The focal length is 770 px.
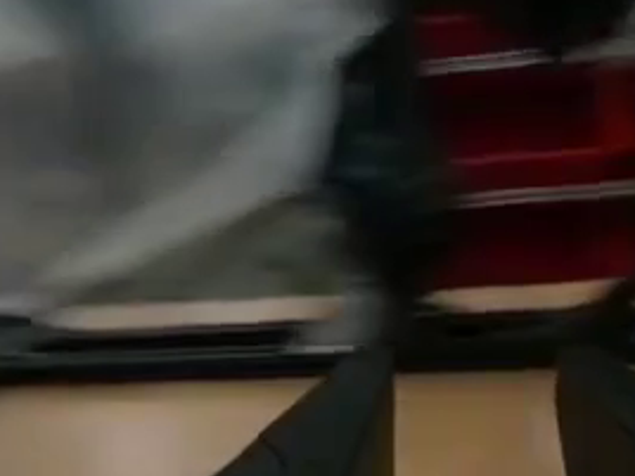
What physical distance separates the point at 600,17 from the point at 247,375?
1.574 ft

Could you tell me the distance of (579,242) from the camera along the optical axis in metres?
1.867

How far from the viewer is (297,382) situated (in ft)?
2.013

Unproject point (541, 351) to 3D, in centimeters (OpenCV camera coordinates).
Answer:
(17.1, 8.7, 56.9)

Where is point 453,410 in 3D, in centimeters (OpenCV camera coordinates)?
(9.6, 12.1, 52.8)

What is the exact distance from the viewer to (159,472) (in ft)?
1.697

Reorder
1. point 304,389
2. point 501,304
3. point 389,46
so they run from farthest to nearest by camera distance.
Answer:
point 501,304
point 304,389
point 389,46

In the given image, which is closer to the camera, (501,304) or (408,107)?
(408,107)

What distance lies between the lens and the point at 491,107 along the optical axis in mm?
1964

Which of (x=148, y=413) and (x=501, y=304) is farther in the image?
(x=501, y=304)

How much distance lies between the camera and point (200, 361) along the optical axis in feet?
2.119

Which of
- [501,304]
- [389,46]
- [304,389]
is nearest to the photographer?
[389,46]

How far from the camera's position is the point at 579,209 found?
6.049 ft

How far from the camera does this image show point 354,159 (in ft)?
1.800

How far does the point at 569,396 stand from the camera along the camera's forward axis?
0.308 ft

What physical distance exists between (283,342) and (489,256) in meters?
1.369

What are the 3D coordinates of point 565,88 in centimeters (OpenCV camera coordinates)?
(63.6, -38.4, 191.1)

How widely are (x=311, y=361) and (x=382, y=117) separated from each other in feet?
0.666

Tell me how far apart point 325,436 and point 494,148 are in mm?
1884

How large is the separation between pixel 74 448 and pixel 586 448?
0.532 m

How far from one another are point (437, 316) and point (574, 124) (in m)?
1.475

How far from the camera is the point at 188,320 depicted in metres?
0.749
